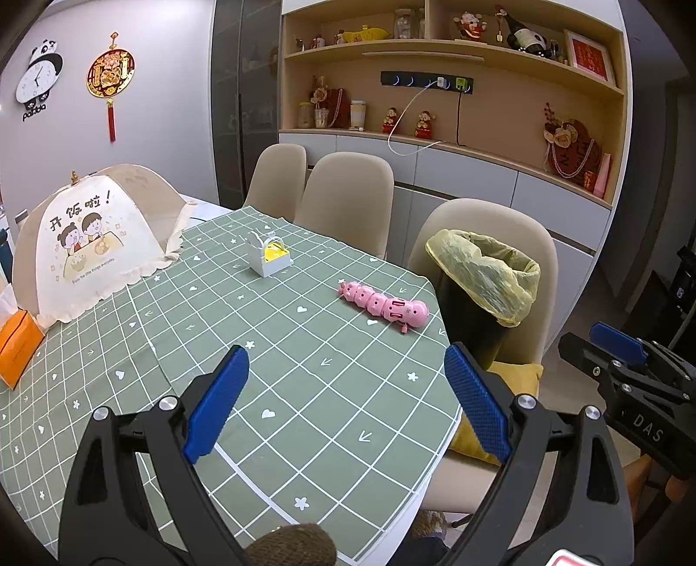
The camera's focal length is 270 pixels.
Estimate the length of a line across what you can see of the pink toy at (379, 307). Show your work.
True size ≈ 13.4 cm
Endpoints: (342, 296), (426, 321)
Size in the image = √((426 - 342)² + (321 - 296)²) = 88 px
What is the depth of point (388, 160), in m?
1.071
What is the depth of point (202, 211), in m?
0.761
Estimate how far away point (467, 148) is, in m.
1.007
